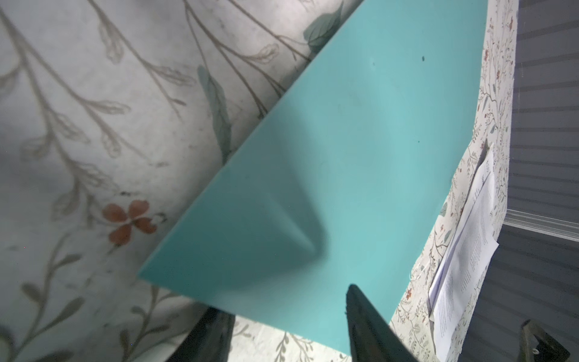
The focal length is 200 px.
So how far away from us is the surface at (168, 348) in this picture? around 84 millimeters
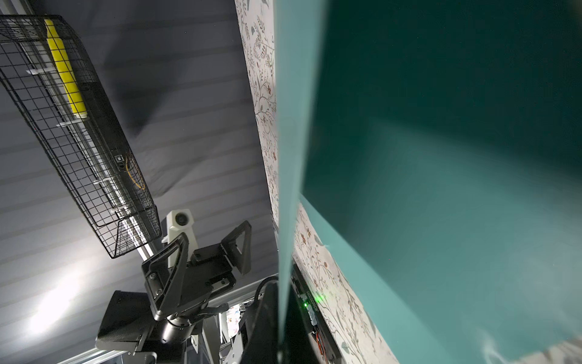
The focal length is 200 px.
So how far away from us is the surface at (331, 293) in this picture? around 305 millimeters
